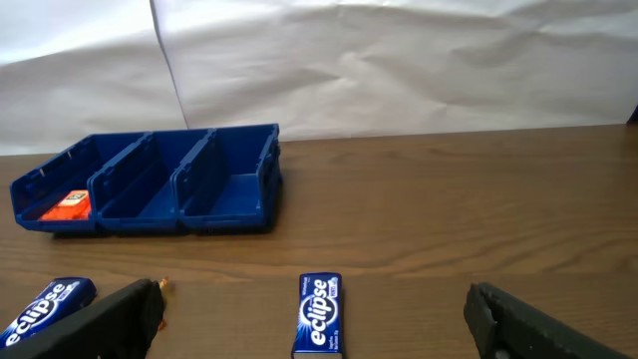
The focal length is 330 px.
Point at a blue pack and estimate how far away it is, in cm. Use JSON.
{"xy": [320, 335], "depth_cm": 23.9}
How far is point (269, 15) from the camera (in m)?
0.503
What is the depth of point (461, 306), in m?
0.285
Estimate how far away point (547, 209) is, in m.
0.394
